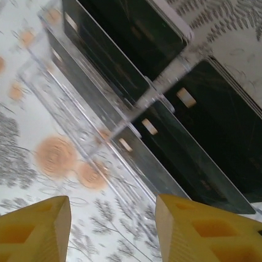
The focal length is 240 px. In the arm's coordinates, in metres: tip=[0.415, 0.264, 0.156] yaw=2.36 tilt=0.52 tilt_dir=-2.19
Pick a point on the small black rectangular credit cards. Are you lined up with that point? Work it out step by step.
Small black rectangular credit cards: pixel (126, 26)
Where the gripper would land: (124, 163)
Gap right in the image: about 0.006 m
Gap up in the image: about 0.092 m
Image right, in the arm's axes = (cos(yaw), sin(yaw)) = (cos(2.36), sin(2.36)) = (-0.710, 0.704)
Image up, in the arm's axes = (-sin(yaw), cos(yaw)) = (-0.704, -0.710)
Move = gap right * image right + gap up * image up = 0.006 * (-0.710, 0.704) + 0.092 * (-0.704, -0.710) = (-0.069, -0.061) m
New position = tip + move = (0.415, 0.264) + (-0.069, -0.061) = (0.346, 0.203) m
Length of the move = sqrt((-0.069)^2 + (-0.061)^2) = 0.092 m
Lined up (within 0.02 m)? 0.092 >= 0.02, so no
